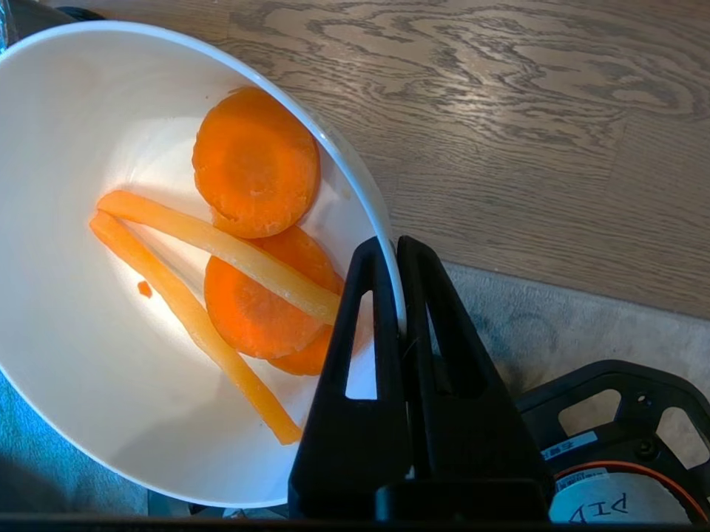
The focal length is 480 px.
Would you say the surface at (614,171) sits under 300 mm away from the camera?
no
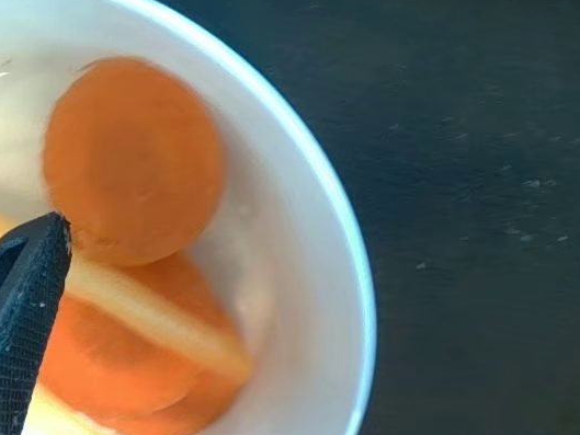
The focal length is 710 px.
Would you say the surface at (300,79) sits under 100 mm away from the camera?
no
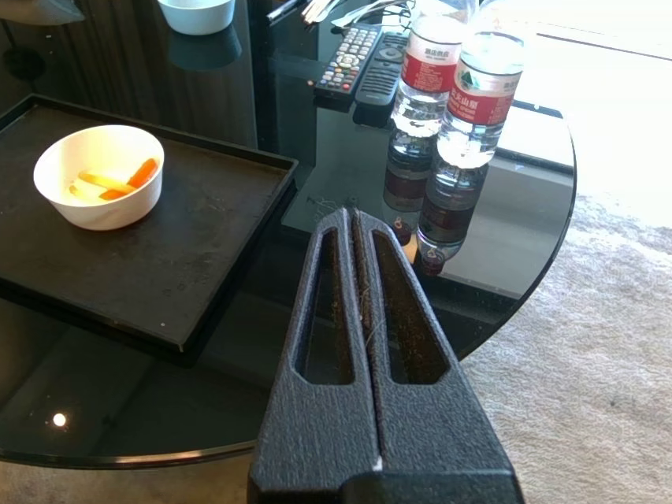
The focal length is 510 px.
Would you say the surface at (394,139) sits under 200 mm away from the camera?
no
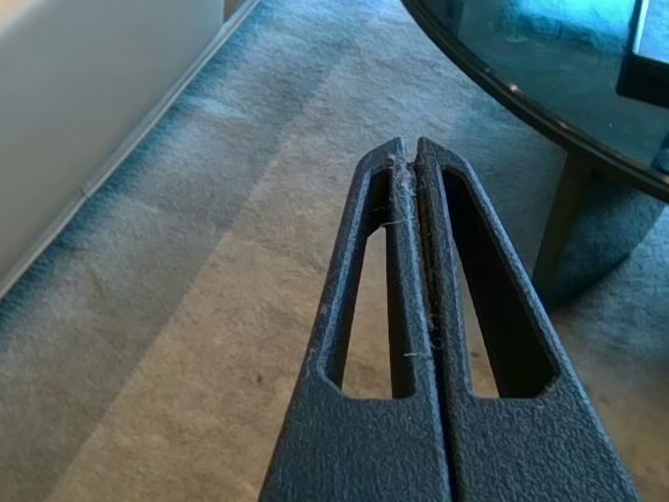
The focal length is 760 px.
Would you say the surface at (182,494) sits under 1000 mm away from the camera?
yes
